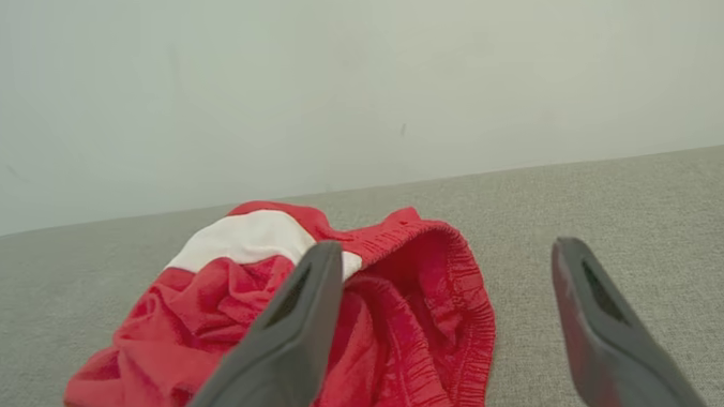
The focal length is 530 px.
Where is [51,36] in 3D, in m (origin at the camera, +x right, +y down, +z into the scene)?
(-0.386, -0.209, 0.751)

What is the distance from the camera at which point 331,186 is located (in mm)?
735

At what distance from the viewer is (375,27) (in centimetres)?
63.6

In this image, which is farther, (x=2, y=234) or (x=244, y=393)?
(x=2, y=234)

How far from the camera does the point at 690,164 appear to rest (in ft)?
1.31

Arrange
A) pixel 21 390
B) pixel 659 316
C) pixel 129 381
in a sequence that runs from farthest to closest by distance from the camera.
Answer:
1. pixel 21 390
2. pixel 659 316
3. pixel 129 381

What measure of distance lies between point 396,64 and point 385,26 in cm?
4.5

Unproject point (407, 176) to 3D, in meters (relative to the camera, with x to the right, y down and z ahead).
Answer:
(0.062, -0.038, 0.703)

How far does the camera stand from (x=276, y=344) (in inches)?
3.33

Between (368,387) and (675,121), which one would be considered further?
(675,121)

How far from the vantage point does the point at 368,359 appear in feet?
0.70

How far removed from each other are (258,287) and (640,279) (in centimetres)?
21.4

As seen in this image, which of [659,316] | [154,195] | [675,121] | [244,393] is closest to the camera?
[244,393]

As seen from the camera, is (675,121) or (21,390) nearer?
(21,390)

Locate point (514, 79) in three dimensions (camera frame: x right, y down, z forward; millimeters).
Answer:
(183, -151, 616)

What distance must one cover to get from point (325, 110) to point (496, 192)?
12.72 inches

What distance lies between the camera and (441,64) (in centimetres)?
63.2

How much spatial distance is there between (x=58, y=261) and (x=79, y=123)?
33.3 centimetres

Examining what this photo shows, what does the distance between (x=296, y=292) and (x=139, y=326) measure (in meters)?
0.14

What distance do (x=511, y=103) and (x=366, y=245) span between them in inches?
18.02

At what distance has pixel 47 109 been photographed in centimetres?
79.9

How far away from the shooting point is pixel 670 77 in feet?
1.85

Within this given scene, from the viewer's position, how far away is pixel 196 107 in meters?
0.74
